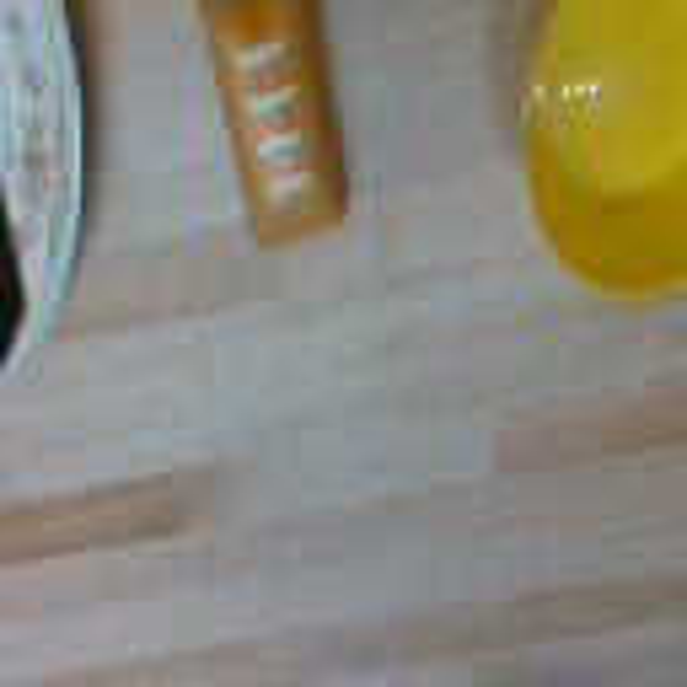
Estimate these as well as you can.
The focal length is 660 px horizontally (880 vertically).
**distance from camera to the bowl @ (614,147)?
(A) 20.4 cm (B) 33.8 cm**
B

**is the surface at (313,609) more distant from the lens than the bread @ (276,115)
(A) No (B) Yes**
B

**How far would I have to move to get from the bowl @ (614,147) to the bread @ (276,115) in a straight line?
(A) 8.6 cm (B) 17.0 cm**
B

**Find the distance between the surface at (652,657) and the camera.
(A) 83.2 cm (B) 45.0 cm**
B

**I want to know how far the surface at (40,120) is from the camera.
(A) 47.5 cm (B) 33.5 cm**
B

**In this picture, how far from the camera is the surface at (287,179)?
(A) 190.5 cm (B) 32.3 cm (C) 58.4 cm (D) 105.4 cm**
B

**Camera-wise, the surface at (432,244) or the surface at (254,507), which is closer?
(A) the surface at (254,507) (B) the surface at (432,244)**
B

